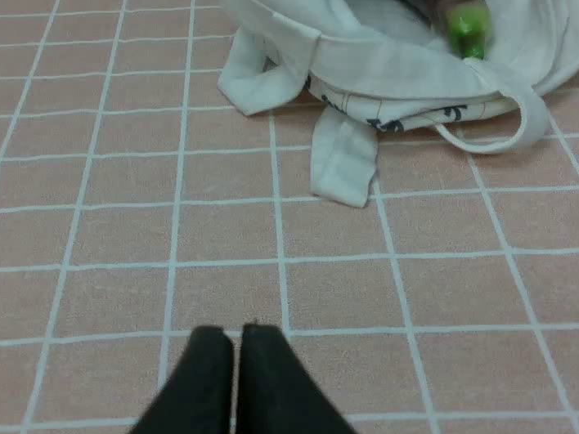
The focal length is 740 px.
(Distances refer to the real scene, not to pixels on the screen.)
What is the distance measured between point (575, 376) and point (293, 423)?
0.712 ft

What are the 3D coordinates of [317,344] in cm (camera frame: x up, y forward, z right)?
(-4.8, 28.1, 1.0)

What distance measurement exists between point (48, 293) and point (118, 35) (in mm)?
211

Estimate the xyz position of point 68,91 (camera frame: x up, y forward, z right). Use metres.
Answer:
(0.071, 0.405, -0.124)

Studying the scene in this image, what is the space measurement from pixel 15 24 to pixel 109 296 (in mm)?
250

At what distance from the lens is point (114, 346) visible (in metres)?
0.278

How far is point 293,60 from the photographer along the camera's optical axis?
1.070 ft

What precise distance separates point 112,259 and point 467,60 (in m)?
0.192

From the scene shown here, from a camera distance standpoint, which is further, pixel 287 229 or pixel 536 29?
pixel 536 29

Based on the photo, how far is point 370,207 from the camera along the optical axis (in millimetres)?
338

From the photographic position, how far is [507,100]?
357 millimetres

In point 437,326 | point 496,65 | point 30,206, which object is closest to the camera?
point 437,326

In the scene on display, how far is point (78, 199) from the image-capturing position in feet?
1.111

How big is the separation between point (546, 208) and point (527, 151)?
40 millimetres

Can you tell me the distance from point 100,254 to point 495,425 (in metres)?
0.168

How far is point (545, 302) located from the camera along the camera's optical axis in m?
0.300

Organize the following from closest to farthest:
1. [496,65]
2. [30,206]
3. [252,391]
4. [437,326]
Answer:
[252,391] < [437,326] < [30,206] < [496,65]

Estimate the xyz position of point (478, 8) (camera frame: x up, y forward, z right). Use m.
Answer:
(0.111, 0.402, 0.100)

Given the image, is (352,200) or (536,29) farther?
(536,29)

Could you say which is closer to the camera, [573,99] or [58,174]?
[58,174]

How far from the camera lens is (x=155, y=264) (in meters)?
0.309

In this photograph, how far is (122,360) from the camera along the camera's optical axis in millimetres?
274

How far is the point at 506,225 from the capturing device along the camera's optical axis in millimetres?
331
